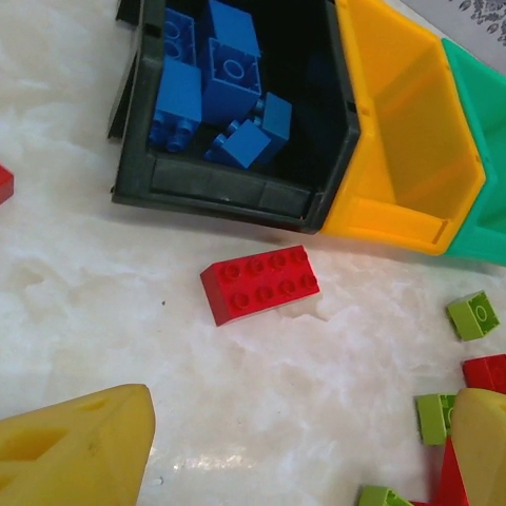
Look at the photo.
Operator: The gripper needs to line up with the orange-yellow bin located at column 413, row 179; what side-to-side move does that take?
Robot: Right 9.2cm
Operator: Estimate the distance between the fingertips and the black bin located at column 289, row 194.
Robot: 16.0cm
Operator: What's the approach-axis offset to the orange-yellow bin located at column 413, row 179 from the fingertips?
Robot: 27.0cm
